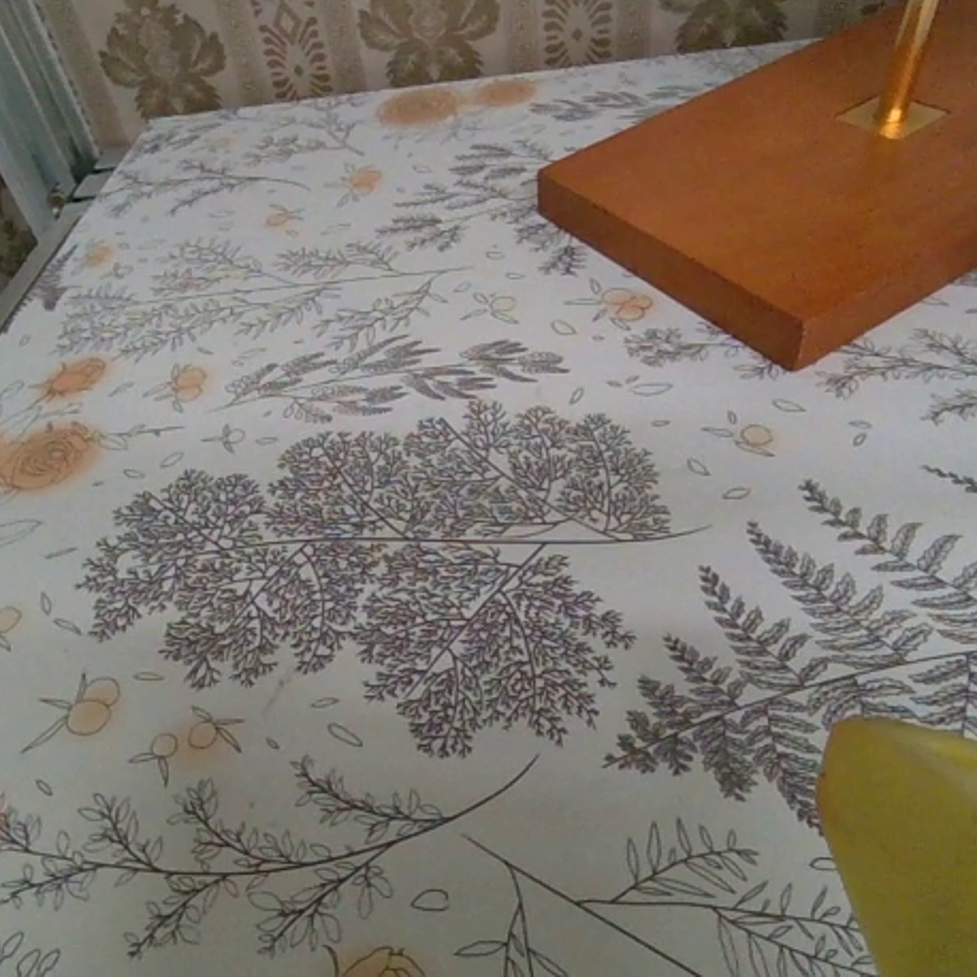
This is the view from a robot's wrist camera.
Estimate the distance from the fingertips to the floral table cover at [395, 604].
A) 110 mm B) 57 mm
A) 110 mm
